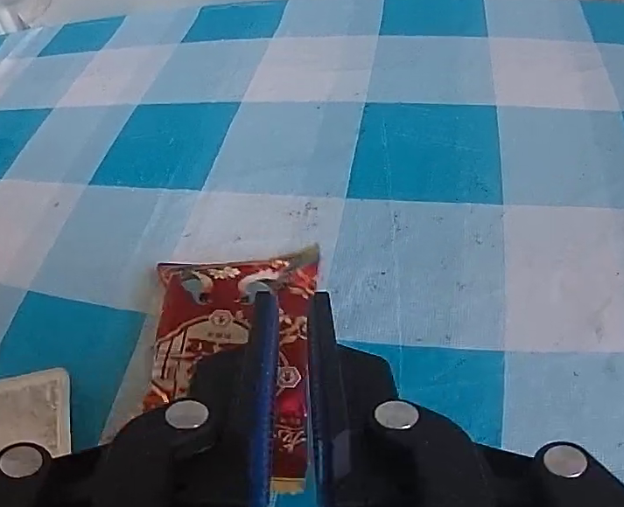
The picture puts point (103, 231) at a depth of 20.2 cm.
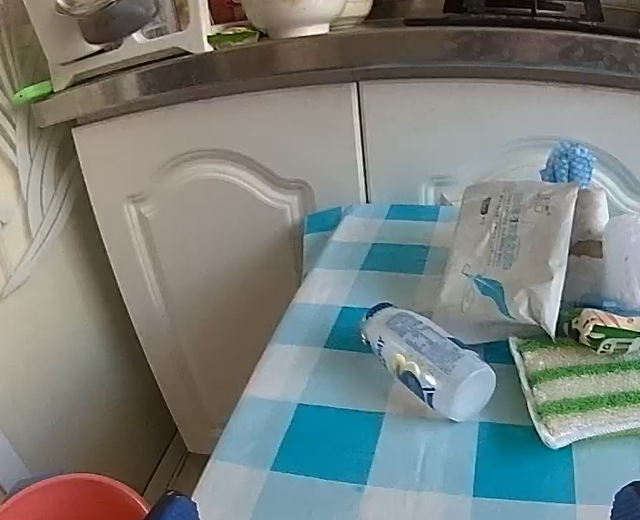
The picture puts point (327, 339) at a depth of 37.5 cm.
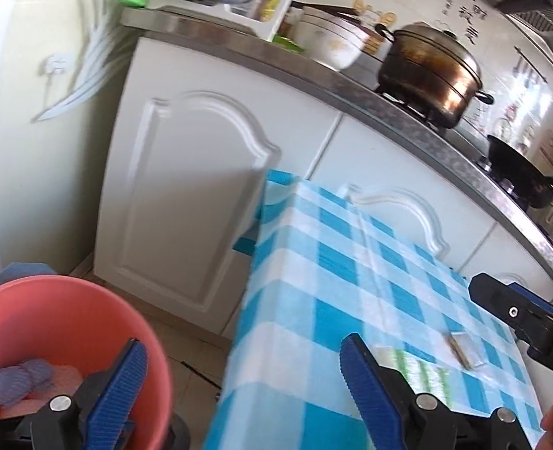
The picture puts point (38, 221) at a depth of 51.8 cm.
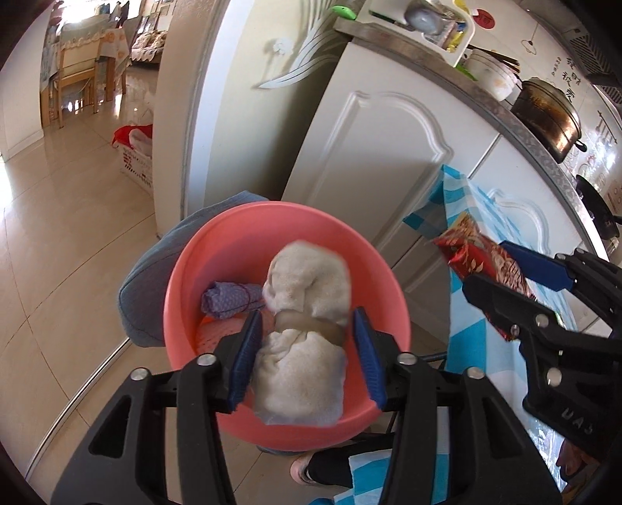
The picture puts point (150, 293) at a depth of 18.7 cm.
